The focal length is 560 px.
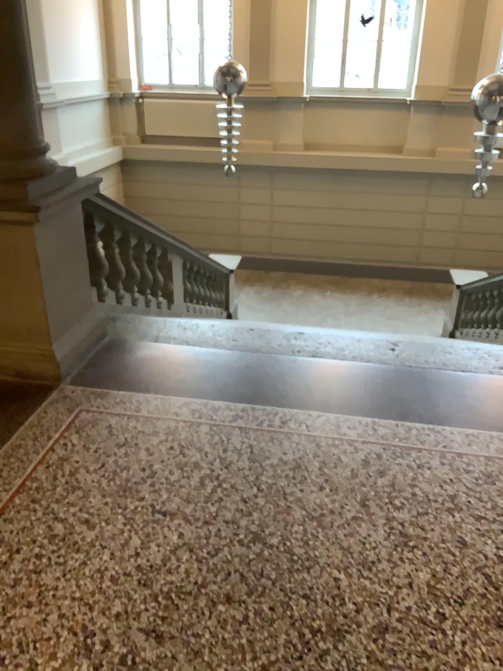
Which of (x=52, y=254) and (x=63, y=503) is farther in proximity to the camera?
(x=52, y=254)

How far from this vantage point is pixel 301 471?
2221 millimetres

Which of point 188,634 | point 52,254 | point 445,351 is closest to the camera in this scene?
point 188,634

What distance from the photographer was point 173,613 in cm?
164

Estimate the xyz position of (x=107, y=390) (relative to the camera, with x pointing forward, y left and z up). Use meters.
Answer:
(2.75, 0.70, -0.31)

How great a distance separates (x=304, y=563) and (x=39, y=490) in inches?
40.0

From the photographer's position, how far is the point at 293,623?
5.31ft

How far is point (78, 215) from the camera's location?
287 cm

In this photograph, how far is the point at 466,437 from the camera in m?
2.43

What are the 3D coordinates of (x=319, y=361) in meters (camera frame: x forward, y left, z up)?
(3.01, -0.37, -0.18)

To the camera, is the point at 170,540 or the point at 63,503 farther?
the point at 63,503

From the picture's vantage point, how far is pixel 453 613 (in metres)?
1.65

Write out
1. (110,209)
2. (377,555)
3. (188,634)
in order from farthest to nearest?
1. (110,209)
2. (377,555)
3. (188,634)

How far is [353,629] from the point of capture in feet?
5.26

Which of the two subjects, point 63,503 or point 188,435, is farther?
point 188,435

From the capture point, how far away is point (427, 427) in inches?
99.0

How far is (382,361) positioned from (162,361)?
3.87ft

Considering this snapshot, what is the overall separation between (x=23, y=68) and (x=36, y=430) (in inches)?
61.7

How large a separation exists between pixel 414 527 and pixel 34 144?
2240mm

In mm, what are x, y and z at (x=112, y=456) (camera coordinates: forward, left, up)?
(2289, 561, -521)

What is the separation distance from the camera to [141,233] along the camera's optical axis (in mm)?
4090

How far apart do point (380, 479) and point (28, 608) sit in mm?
1293

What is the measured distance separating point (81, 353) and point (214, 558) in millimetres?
1513
